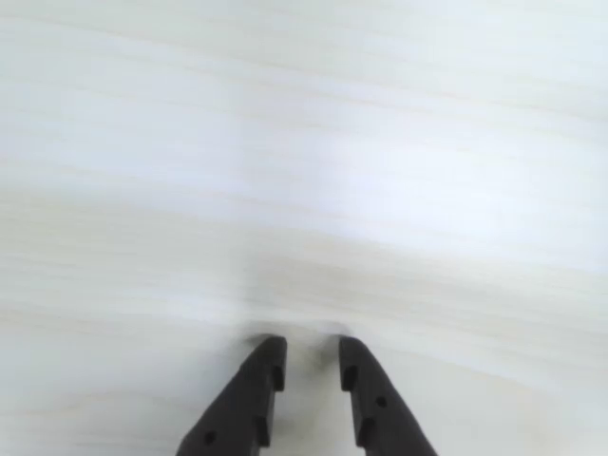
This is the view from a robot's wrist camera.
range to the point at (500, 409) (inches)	5
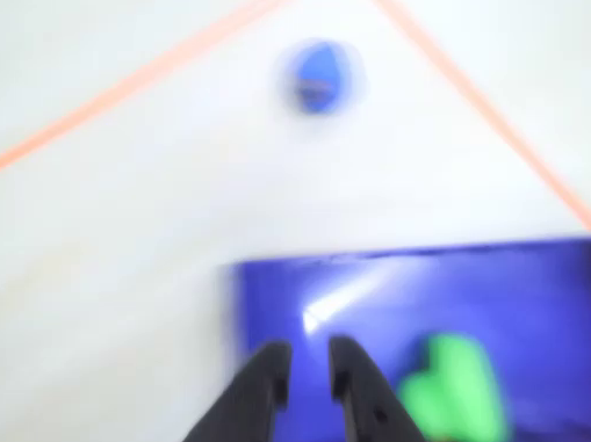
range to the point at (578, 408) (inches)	11
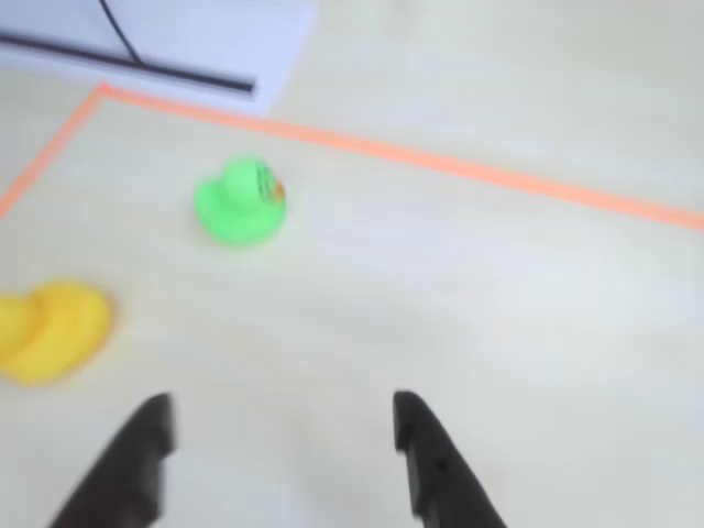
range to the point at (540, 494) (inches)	7
